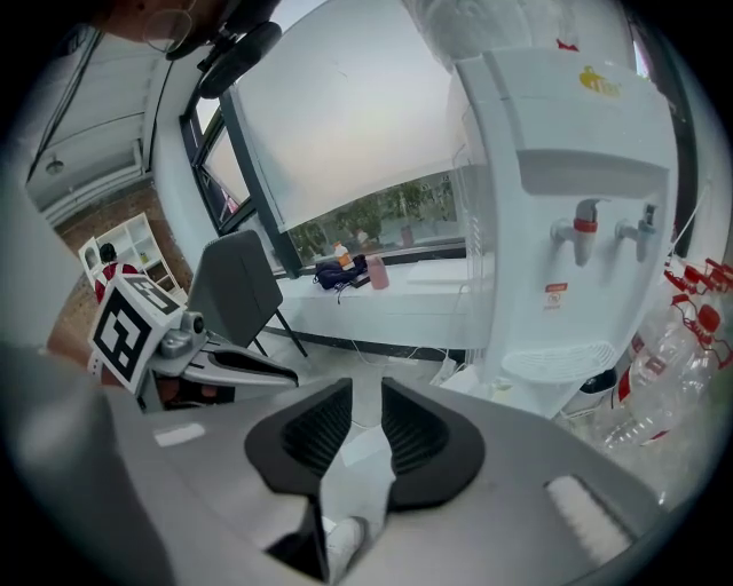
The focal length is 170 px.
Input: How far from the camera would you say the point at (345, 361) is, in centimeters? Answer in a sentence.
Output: The point at (345, 361) lies at roughly 93.7 centimeters from the camera.
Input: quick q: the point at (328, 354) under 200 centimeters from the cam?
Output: yes
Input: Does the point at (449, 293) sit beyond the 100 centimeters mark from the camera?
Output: no
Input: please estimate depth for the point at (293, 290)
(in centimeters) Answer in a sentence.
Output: The point at (293, 290) appears at a camera distance of 105.1 centimeters.
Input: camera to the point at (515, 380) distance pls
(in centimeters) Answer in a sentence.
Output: The depth of the point at (515, 380) is 21.1 centimeters.
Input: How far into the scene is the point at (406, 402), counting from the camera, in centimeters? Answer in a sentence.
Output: The point at (406, 402) sits 8.0 centimeters from the camera.
